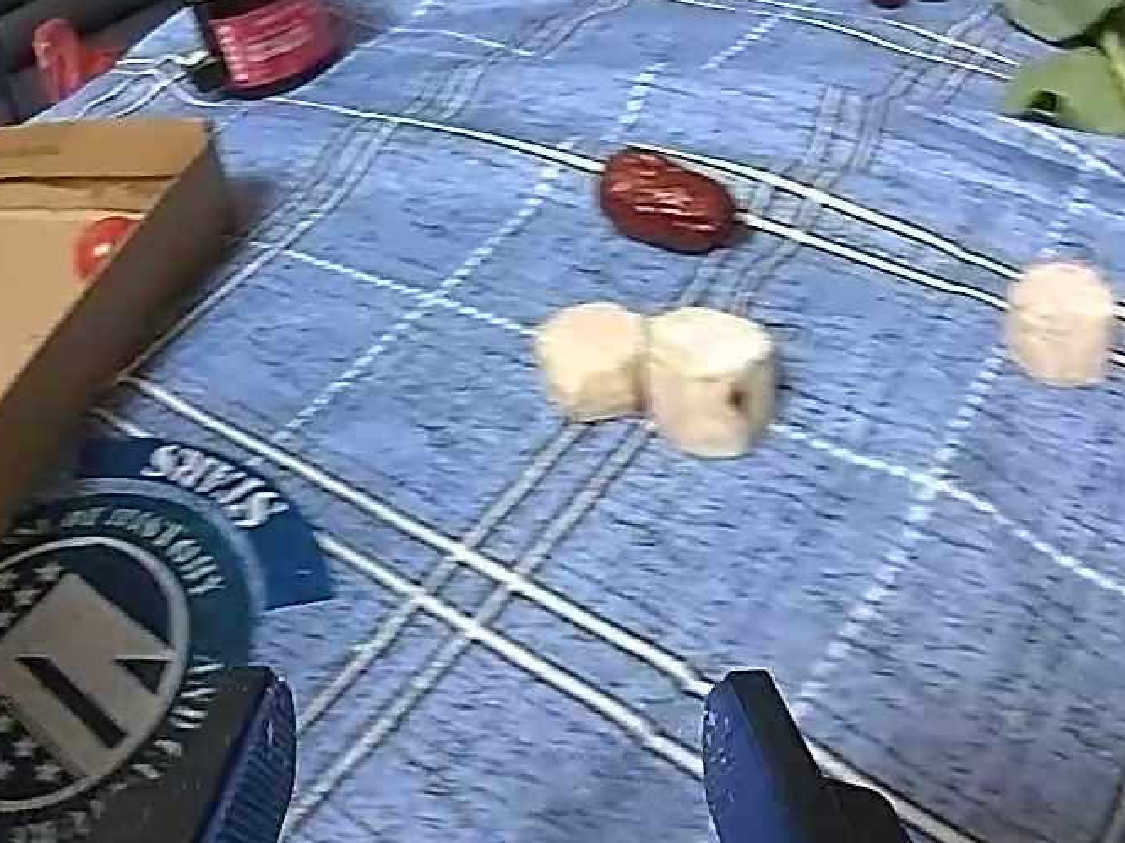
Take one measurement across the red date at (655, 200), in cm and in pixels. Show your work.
Real size ≈ 4.5 cm
Opposite edges: (599, 172), (736, 241)
Size in pixels = √((736 − 599)² + (241 − 172)²) = 153 px
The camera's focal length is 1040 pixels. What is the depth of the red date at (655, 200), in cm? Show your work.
Distance from the camera = focal length × real size / size in pixels = 1040 × 4.5 / 153 = 30.6 cm
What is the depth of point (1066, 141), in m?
0.279
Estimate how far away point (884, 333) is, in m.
0.255
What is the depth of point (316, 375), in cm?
29.5
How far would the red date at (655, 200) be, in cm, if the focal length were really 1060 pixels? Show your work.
Distance from the camera = focal length × real size / size in pixels = 1060 × 4.5 / 153 = 31.2 cm
